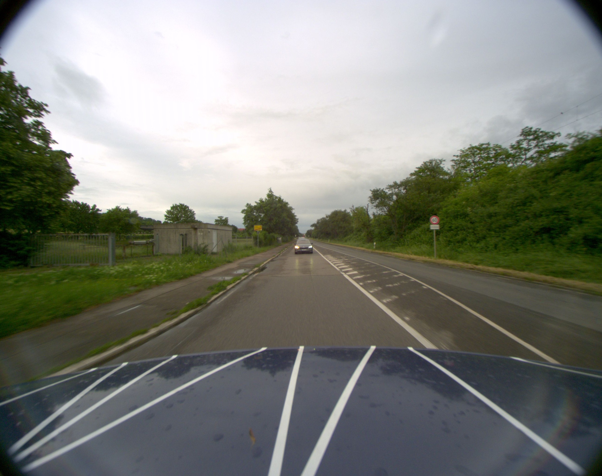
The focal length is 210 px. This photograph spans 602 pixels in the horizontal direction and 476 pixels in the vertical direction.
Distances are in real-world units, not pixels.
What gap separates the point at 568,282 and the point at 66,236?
862 inches

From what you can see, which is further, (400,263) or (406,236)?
(406,236)

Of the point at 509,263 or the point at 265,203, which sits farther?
the point at 265,203

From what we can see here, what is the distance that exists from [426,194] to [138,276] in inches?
1016

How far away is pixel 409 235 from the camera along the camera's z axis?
2380 centimetres

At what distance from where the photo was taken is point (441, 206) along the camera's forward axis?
2180 cm

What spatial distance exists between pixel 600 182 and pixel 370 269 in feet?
35.8

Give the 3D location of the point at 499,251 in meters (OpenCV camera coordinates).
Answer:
(10.88, 0.63, 11.68)

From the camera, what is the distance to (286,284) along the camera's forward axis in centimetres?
769

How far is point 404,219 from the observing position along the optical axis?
25.2 metres

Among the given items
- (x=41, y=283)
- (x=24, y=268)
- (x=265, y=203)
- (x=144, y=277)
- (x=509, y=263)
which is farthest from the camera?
(x=265, y=203)

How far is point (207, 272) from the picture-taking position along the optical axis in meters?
10.1

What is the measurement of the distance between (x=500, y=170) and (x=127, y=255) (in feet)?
108

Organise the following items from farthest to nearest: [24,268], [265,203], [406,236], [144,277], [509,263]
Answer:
[265,203]
[406,236]
[24,268]
[509,263]
[144,277]

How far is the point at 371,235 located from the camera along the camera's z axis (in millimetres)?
34924

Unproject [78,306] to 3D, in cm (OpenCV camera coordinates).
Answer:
(-491, 145, 464)

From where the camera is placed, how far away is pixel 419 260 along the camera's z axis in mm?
14356

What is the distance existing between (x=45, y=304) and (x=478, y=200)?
23.9m

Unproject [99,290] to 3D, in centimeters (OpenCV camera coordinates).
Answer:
(-556, 137, 579)

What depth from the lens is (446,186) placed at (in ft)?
87.3

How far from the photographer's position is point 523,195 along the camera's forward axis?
1231cm

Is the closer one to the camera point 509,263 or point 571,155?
point 509,263

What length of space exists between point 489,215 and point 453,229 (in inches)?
115
